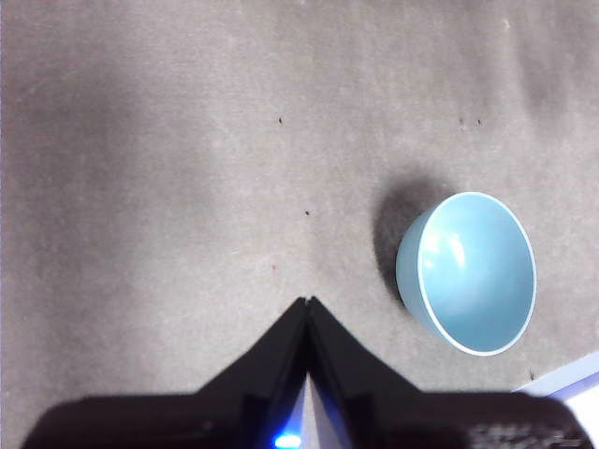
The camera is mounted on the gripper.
the bowl at [464, 268], width
roughly 12.0 cm
